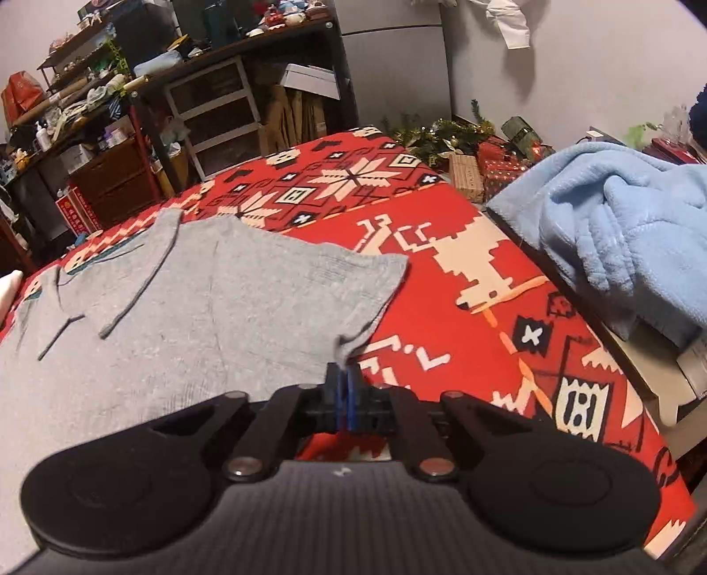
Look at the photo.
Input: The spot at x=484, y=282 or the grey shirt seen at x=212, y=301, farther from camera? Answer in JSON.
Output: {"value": "grey shirt seen at x=212, y=301"}
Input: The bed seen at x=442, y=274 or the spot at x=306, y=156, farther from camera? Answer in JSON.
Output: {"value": "spot at x=306, y=156"}
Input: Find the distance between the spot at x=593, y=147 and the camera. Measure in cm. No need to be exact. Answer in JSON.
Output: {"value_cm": 25}
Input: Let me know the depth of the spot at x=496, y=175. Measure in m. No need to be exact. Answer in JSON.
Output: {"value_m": 1.04}
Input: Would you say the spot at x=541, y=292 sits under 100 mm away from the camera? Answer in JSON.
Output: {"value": false}
